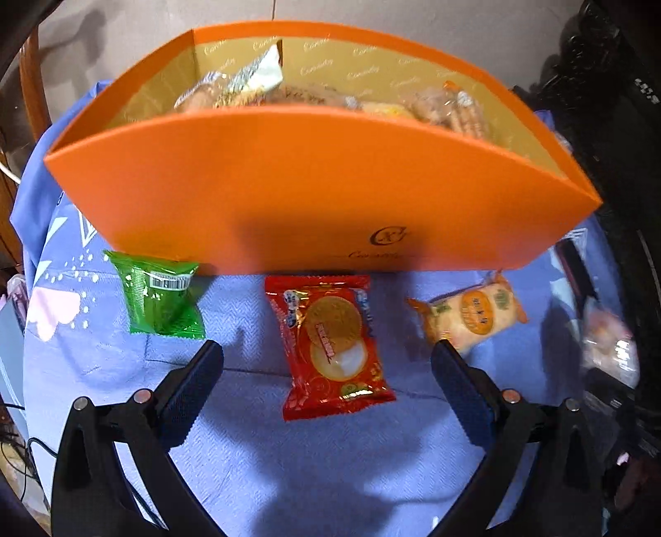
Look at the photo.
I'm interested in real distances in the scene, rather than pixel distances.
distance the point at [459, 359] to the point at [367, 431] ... 3 inches
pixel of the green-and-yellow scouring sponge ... No green-and-yellow scouring sponge in view
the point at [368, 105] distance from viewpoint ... 7 inches
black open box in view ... No
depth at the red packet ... 5 inches
